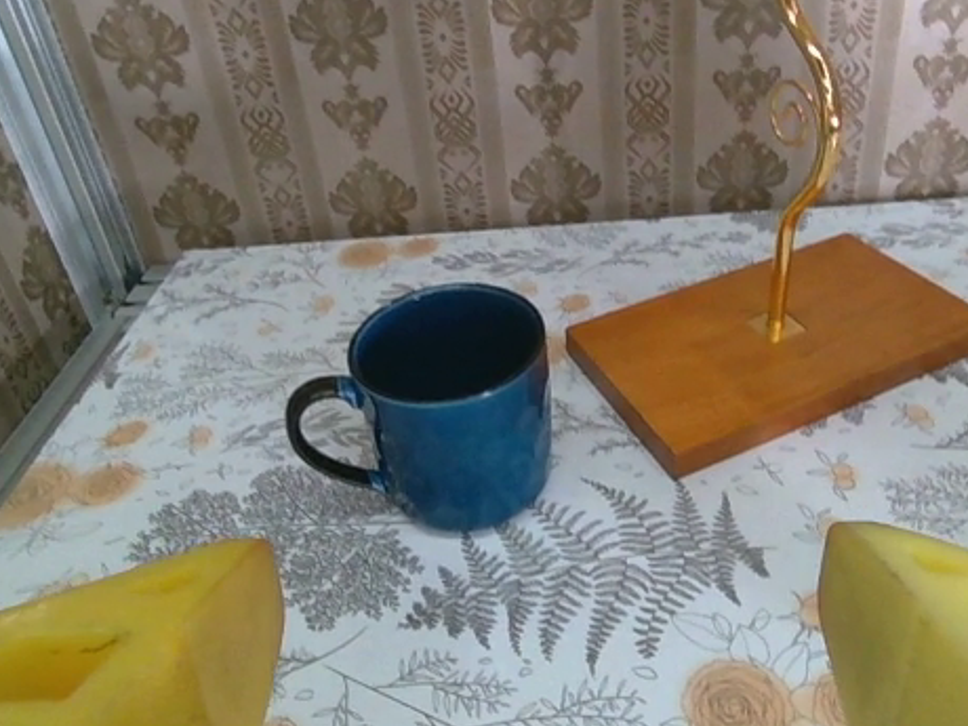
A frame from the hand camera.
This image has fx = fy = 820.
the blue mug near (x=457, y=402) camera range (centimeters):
33.1
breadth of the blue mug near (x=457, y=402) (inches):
4.5
